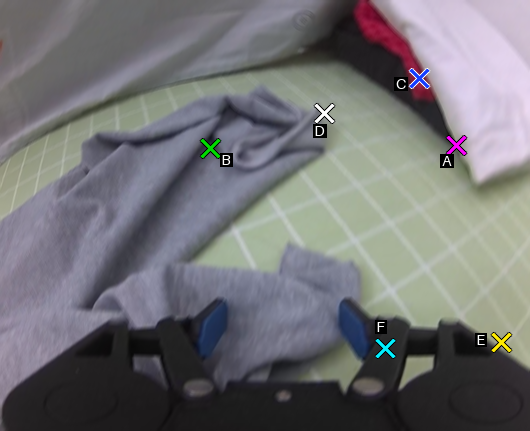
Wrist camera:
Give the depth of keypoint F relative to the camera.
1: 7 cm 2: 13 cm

1

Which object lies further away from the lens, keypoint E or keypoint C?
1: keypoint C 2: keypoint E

1

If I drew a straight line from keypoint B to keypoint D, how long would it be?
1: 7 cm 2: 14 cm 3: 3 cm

2

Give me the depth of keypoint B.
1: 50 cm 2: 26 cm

2

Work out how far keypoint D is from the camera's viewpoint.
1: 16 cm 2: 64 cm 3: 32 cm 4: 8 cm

3

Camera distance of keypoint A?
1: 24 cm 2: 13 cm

1

